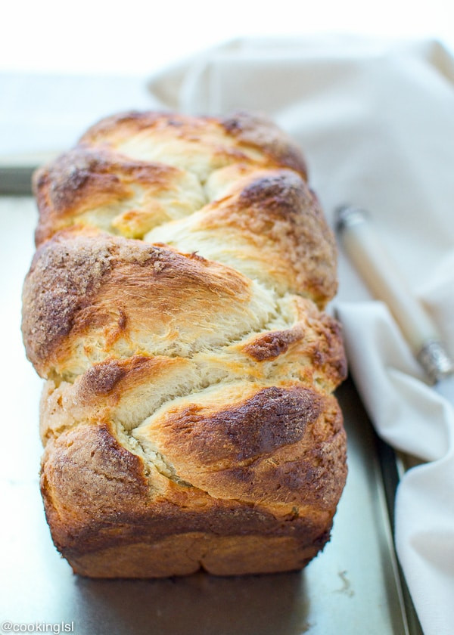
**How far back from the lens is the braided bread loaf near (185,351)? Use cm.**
Approx. 39.1cm

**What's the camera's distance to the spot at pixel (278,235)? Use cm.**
Approx. 43.0cm

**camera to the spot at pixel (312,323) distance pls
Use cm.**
Approx. 41.9cm

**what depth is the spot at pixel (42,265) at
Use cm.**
Approx. 41.7cm

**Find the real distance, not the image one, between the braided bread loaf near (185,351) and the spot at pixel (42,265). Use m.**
Approx. 0.075m

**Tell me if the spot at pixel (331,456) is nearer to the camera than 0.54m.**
Yes

